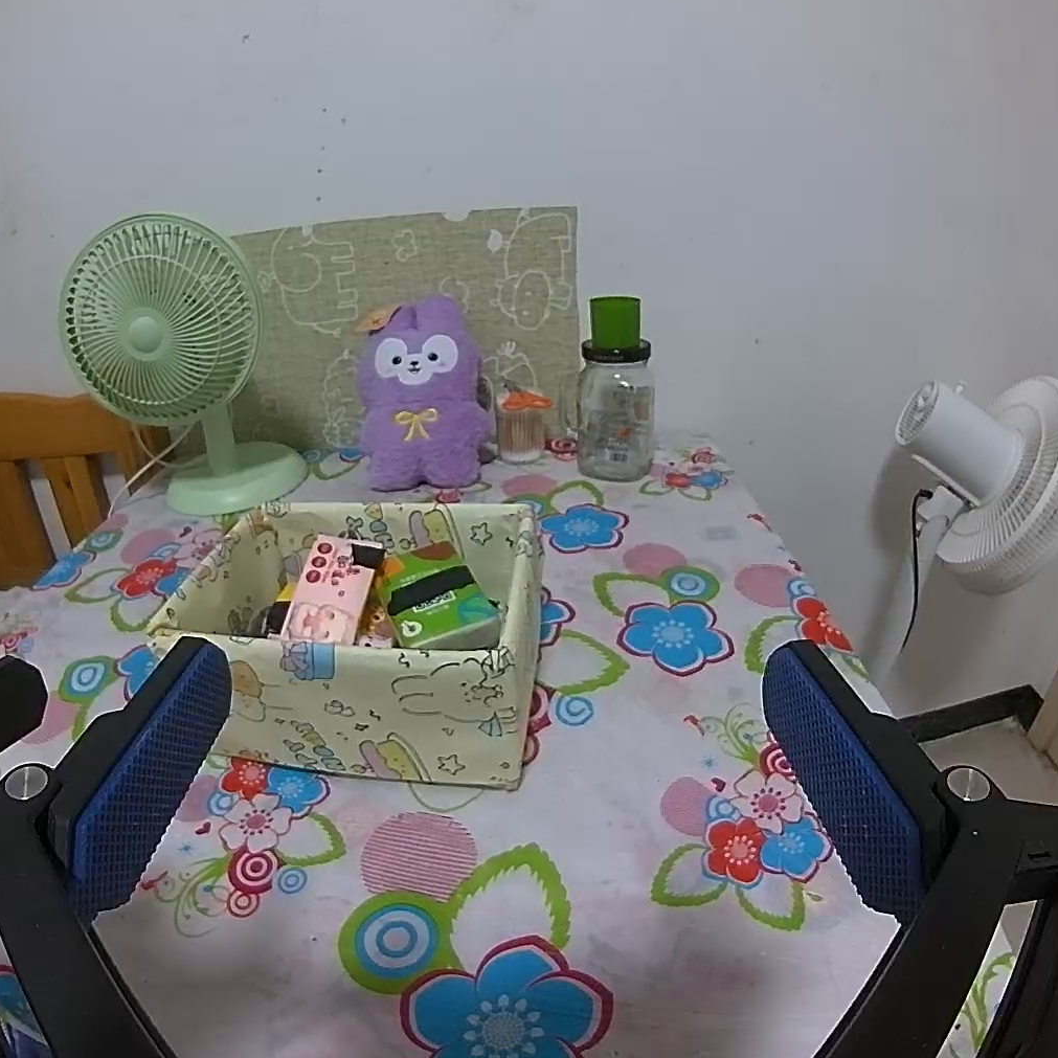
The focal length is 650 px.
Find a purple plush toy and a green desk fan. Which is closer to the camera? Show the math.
Purple plush toy: at (427, 426), depth ≈ 66.1 cm
Green desk fan: at (160, 312), depth ≈ 52.8 cm
Compare the depths: 52.8 < 66.1
Closer: green desk fan
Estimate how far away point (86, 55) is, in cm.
60.7
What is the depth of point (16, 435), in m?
0.78
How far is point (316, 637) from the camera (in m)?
0.32
